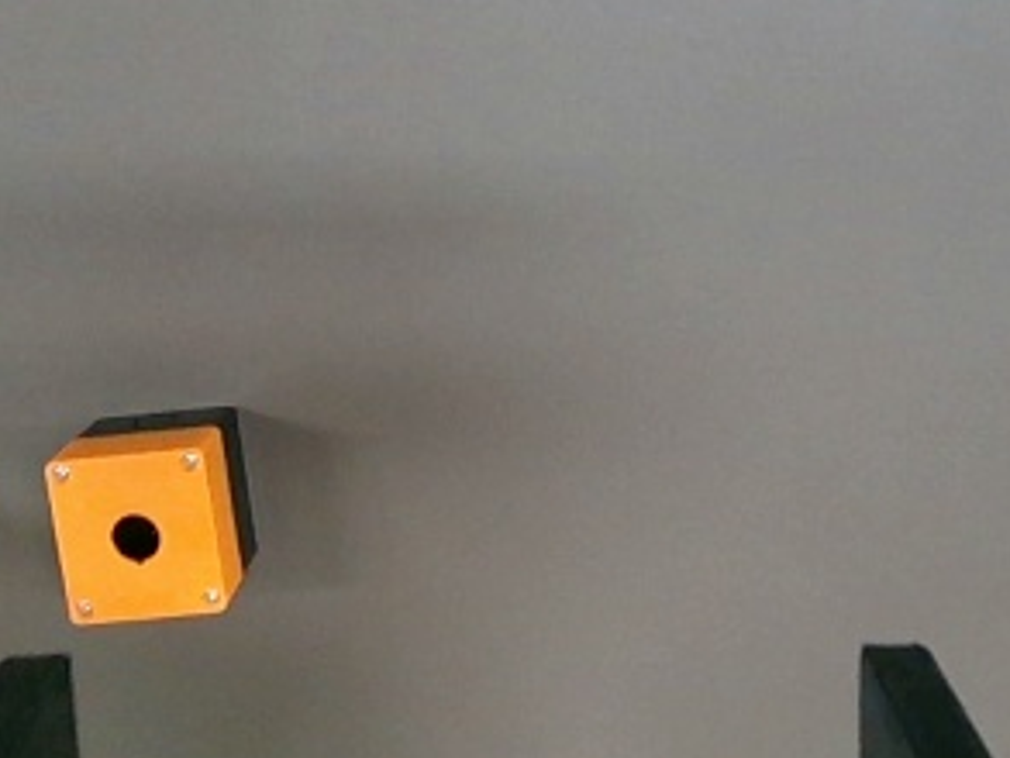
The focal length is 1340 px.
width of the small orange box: 86 mm.
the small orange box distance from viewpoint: 597 mm.
